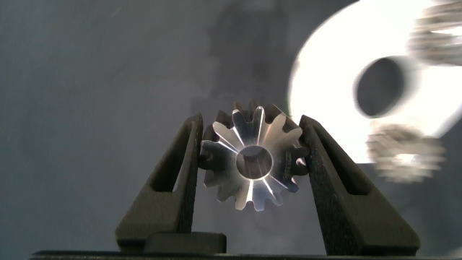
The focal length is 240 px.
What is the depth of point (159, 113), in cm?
20.8
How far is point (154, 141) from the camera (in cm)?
21.9
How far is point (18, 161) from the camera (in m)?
0.230
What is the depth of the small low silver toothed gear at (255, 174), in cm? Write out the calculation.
Physical size: about 4.8 cm
Edges: (248, 110), (260, 210)
Size in pixels = sqrt((260 - 248)^2 + (210 - 110)^2) = 101 px
Distance = focal length * physical size / size in pixels = 240 * 4.8 / 101 = 11.4 cm
